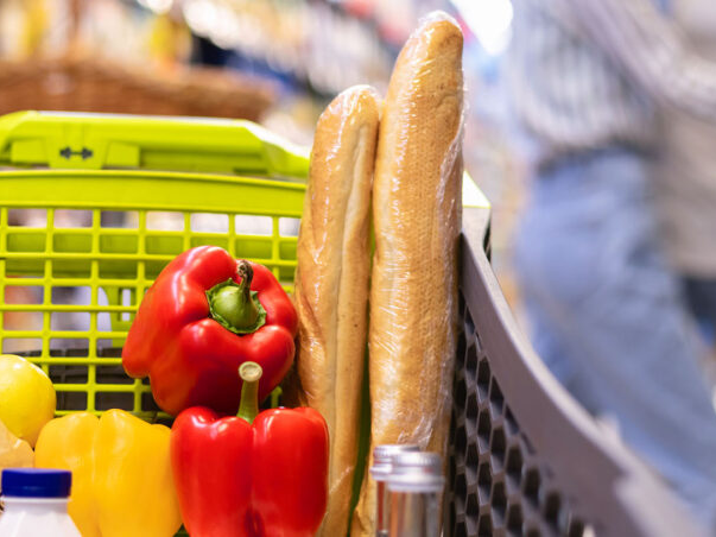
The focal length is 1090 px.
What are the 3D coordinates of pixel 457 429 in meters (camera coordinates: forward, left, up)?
(1.05, -0.10, -0.15)

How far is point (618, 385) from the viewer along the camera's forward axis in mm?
2083

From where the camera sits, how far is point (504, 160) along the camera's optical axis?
6781 millimetres

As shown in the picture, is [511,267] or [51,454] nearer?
[51,454]

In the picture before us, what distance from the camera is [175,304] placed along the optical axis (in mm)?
1037

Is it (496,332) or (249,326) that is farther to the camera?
(249,326)

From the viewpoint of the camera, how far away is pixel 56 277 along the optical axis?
4.00 ft

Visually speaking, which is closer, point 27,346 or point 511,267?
point 27,346

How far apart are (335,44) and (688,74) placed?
341cm

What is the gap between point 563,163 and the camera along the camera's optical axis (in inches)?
83.7

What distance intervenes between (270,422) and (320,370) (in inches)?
4.4

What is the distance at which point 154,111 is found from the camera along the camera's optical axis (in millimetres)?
2566

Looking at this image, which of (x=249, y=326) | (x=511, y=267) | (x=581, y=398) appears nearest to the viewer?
(x=249, y=326)

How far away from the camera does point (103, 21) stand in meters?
3.16

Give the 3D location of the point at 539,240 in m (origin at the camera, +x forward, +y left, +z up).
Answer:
(2.15, -0.36, 0.06)

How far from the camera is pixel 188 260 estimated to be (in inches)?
42.0

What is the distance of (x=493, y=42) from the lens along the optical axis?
7.12 m

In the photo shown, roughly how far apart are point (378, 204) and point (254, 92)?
1665 mm

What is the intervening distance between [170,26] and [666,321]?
6.83 feet

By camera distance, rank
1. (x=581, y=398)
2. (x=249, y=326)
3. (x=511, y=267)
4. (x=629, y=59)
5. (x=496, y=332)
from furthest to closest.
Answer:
(x=511, y=267) > (x=581, y=398) > (x=629, y=59) > (x=249, y=326) > (x=496, y=332)

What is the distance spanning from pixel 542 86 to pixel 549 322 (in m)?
0.50

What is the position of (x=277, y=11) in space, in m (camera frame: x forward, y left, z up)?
(4.65, 0.34, 1.09)

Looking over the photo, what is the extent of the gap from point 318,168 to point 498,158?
5892mm
